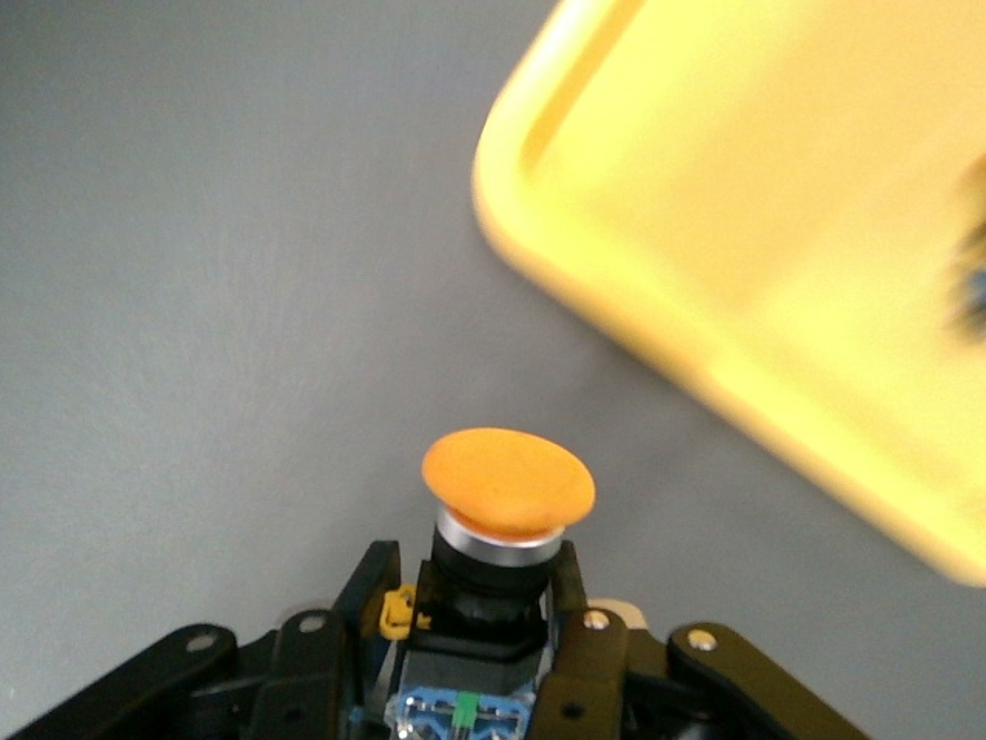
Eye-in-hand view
What's the minimum gripper opening that fits around the yellow button near 509,484? Answer: 3.8 cm
Estimate the camera's range to the yellow button near 509,484. Answer: 13.1 cm
Between the yellow tray near 744,184 and the yellow button near 509,484, what's the distance? Answer: 17.8 cm
